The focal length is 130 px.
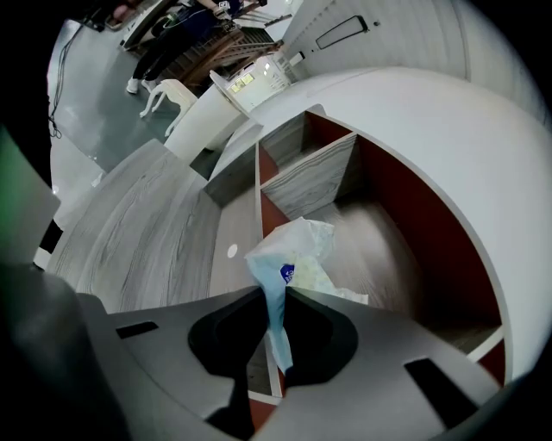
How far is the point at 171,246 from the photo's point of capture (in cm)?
34.3

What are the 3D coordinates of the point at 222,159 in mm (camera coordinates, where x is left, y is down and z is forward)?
(575, -632, 1249)

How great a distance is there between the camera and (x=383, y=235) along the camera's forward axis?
199 mm

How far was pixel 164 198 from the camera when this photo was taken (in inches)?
14.62

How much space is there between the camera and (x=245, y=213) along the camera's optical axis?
498 mm

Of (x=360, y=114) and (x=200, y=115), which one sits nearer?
(x=360, y=114)

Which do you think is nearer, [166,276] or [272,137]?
[166,276]

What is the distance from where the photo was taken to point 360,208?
9.84 inches

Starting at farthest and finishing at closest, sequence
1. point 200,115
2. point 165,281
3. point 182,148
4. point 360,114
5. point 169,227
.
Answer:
point 182,148
point 200,115
point 360,114
point 169,227
point 165,281

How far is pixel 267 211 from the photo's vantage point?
0.237 m

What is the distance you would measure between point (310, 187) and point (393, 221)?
0.179m

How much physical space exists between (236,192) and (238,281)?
1.359ft

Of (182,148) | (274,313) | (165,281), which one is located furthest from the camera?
(182,148)

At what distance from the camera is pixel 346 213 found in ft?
0.867

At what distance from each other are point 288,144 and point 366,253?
456 millimetres

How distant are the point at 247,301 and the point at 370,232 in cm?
24.3

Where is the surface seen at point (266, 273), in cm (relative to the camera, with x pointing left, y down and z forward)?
(0.9, 4.4, 10.2)

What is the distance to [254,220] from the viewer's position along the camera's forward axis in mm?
445

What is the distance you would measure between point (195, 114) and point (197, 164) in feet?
2.217

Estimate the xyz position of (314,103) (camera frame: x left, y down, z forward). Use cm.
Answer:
(-28.0, -85.7, 75.5)

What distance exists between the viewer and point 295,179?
23.9 centimetres

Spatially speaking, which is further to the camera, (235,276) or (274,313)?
(235,276)
